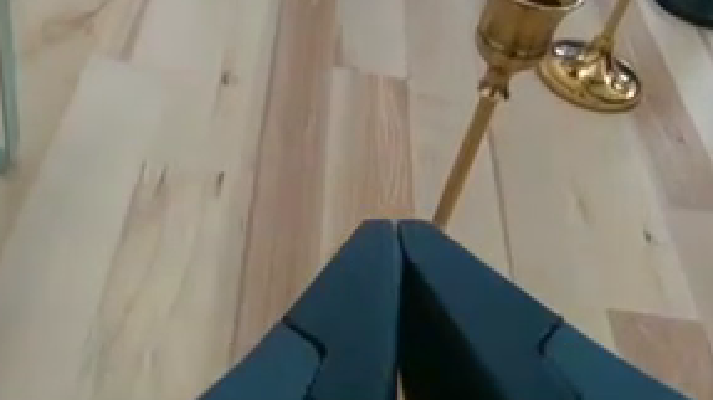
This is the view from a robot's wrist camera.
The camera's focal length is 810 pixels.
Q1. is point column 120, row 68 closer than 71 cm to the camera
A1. Yep.

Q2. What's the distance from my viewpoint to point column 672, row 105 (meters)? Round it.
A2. ~0.52 m.

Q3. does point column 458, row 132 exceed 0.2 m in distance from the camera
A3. Yep.

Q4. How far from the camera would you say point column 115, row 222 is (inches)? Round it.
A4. ~14 in.

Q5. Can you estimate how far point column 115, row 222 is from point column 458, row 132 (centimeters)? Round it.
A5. ~20 cm.

